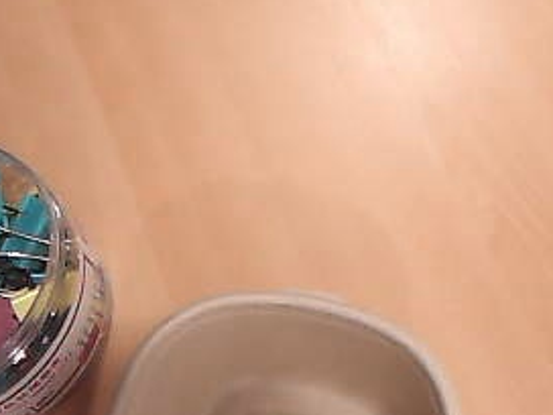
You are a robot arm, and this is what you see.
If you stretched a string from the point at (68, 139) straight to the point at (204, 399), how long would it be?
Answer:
I get 0.140 meters.
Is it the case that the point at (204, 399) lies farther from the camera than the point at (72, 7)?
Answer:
no
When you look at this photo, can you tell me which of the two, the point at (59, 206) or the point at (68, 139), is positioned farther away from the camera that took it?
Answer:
The more distant is the point at (68, 139).
